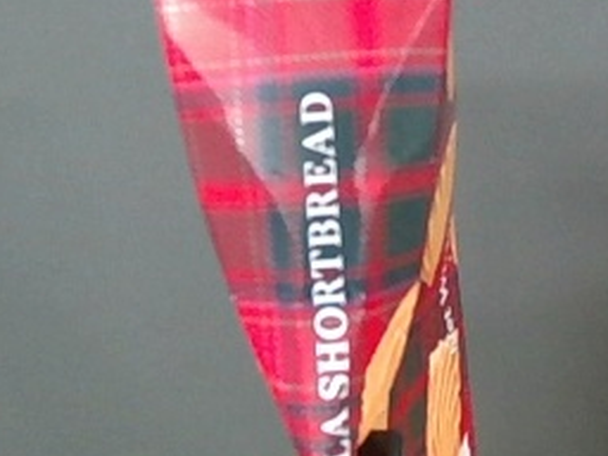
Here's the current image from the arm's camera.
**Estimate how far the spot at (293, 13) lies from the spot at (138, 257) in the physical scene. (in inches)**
A string stretched from the spot at (138, 257) to the spot at (293, 13) would measure 19.8 in.

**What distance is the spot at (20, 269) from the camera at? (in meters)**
The camera sees the spot at (20, 269) at a depth of 0.629 m.

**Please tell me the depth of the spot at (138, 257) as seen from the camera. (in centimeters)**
The spot at (138, 257) has a depth from the camera of 61.4 cm.

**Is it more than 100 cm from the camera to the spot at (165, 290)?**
No.

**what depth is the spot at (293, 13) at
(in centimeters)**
The spot at (293, 13) lies at roughly 12.3 cm from the camera.

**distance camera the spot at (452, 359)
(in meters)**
Seen from the camera, the spot at (452, 359) lies at a depth of 0.169 m.

